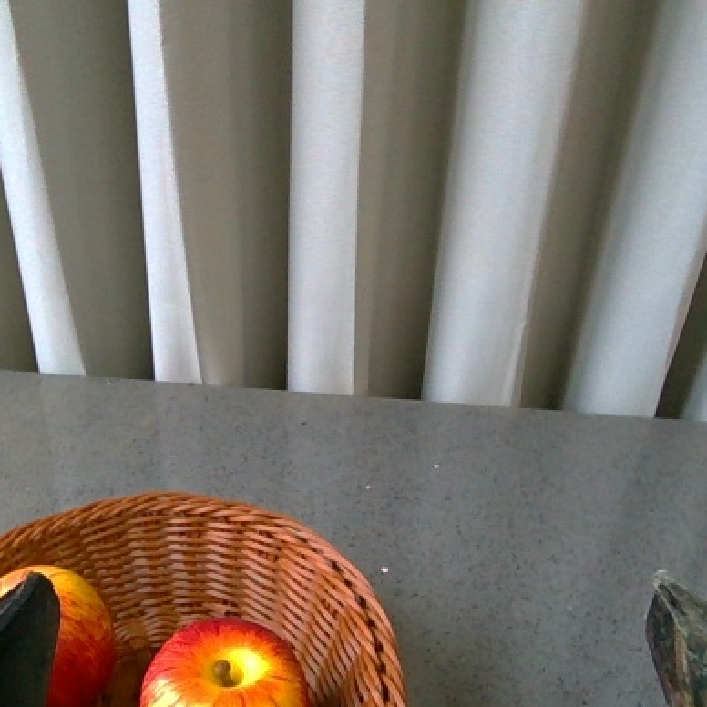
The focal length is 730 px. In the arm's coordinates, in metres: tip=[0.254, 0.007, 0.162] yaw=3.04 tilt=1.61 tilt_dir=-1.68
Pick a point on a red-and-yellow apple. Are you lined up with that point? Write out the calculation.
Red-and-yellow apple: pixel (84, 651)
Going straight down, the gripper lands: below the image
Gap right in the image ≈ -0.089 m
Gap up in the image ≈ 0.164 m
Image right, in the arm's axes = (cos(yaw), sin(yaw)) = (cos(3.04), sin(3.04)) = (-0.995, 0.101)
Image up, in the arm's axes = (-sin(yaw), cos(yaw)) = (-0.101, -0.995)
Move = gap right × image right + gap up × image up = -0.089 × (-0.995, 0.101) + 0.164 × (-0.101, -0.995) = (0.072, -0.172) m
Target = tip + move = (0.254, 0.007) + (0.072, -0.172) = (0.326, -0.165) m
Distance to move = √(0.072² + (-0.172)²) = 0.186 m
Lined up (within 0.02 m)? 0.186 ≥ 0.02, so no
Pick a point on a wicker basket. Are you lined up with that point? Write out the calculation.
Wicker basket: pixel (174, 560)
Going straight down, the gripper lands: below the image
Gap right in the image ≈ -0.062 m
Gap up in the image ≈ 0.260 m
Image right, in the arm's axes = (cos(yaw), sin(yaw)) = (cos(3.04), sin(3.04)) = (-0.995, 0.101)
Image up, in the arm's axes = (-sin(yaw), cos(yaw)) = (-0.101, -0.995)
Move = gap right × image right + gap up × image up = -0.062 × (-0.995, 0.101) + 0.260 × (-0.101, -0.995) = (0.035, -0.265) m
Target = tip + move = (0.254, 0.007) + (0.035, -0.265) = (0.289, -0.258) m
Distance to move = √(0.035² + (-0.265)²) = 0.267 m
Lined up (within 0.02 m)? 0.267 ≥ 0.02, so no
